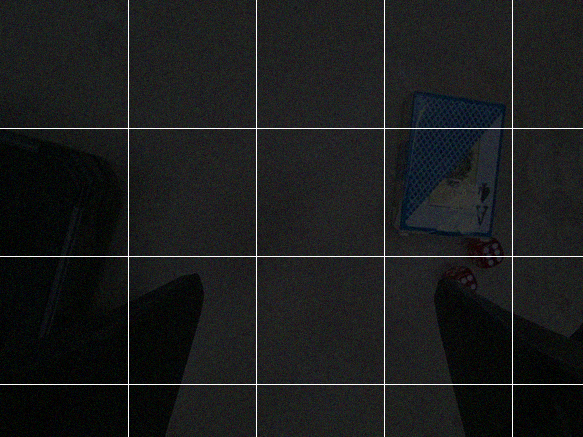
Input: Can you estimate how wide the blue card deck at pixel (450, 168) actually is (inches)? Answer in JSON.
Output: {"answer_in": 2.7}
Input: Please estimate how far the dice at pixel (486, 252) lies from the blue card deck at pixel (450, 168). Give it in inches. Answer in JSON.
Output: {"answer_in": 2.5}
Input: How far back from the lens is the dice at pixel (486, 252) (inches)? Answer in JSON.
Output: {"answer_in": 10.6}
